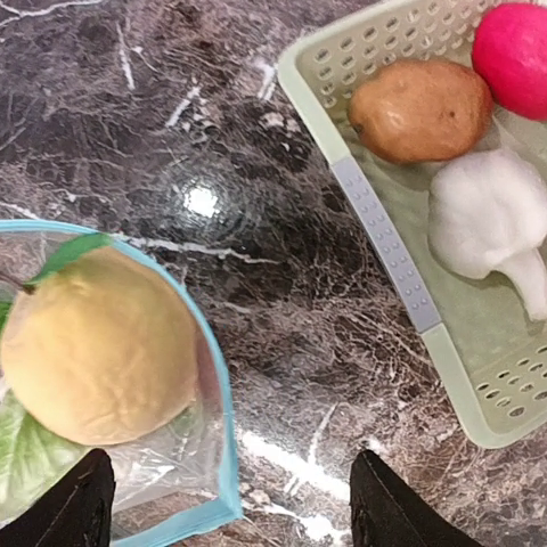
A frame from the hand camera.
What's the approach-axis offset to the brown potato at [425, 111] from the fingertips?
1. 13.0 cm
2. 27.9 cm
1
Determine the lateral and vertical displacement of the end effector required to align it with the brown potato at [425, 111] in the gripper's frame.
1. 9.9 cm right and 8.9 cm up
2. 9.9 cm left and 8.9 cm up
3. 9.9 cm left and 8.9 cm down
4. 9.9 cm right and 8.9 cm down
1
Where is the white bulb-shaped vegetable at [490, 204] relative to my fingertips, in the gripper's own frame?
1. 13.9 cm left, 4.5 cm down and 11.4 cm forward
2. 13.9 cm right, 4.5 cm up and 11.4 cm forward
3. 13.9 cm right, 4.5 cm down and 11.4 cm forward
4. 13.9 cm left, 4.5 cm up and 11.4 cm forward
2
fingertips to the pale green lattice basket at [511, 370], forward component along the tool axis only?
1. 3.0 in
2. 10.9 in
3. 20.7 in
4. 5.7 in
1
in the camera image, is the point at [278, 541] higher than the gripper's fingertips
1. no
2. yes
1
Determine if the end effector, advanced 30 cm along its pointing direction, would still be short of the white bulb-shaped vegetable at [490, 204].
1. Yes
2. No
2
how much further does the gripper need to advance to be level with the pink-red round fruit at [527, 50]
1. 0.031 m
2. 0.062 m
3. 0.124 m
3
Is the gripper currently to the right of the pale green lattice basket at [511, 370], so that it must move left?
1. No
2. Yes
1
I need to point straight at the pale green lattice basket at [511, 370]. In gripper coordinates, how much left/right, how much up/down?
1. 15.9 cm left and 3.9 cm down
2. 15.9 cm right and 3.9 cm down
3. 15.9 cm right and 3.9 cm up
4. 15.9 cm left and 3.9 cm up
2
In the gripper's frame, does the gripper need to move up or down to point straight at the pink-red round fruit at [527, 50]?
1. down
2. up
2
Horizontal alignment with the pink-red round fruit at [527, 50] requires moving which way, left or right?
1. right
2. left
1
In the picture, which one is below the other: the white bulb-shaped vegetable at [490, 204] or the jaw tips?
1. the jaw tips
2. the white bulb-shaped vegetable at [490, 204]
1
